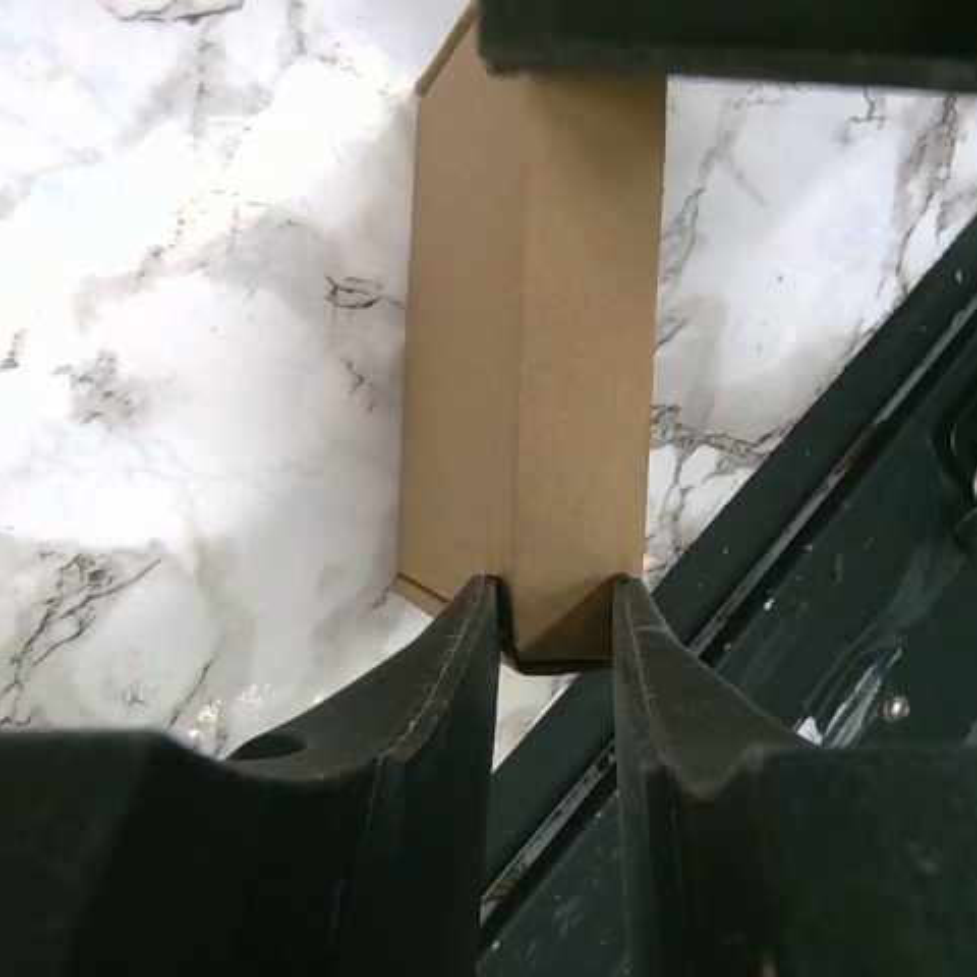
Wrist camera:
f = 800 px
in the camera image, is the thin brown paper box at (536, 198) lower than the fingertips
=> no
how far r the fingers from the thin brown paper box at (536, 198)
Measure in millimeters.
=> roughly 71 millimeters
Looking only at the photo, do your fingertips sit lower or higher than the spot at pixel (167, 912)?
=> higher
